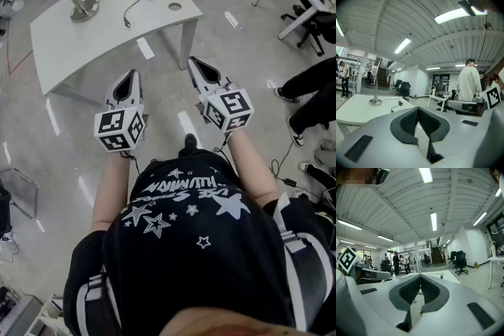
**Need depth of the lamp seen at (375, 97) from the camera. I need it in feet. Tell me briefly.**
Depth: 1.4 ft.

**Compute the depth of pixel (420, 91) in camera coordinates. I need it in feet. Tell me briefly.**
13.8 ft from the camera.

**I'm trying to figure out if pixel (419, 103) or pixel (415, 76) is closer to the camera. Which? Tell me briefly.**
Pixel (419, 103), by the look of it.

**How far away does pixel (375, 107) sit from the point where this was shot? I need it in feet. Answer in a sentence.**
Pixel (375, 107) sits about 1.2 ft away.

